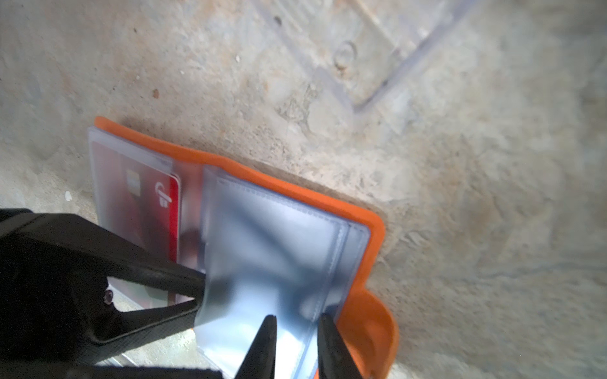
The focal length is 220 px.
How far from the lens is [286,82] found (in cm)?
8.0

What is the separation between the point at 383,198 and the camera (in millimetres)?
79

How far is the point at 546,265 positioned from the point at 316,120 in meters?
0.083

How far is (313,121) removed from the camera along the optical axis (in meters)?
0.080

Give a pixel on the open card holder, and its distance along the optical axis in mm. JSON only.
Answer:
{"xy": [297, 191], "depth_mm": 88}

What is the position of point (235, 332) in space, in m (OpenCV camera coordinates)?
(-0.039, 0.076, 0.118)

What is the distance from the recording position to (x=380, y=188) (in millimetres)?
78

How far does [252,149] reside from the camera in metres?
0.091

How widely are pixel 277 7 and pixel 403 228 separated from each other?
0.083 metres

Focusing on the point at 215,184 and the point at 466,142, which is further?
the point at 215,184

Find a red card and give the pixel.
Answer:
[135,201]

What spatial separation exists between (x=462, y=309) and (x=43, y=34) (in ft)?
0.765

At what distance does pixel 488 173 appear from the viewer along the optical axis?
67 mm

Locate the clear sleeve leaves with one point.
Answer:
(273,256)

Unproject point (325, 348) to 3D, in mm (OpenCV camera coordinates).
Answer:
(7, 50, 71)

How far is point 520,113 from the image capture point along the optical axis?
0.062 metres

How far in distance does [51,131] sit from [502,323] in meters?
0.250

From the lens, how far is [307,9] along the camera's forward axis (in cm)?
7.3
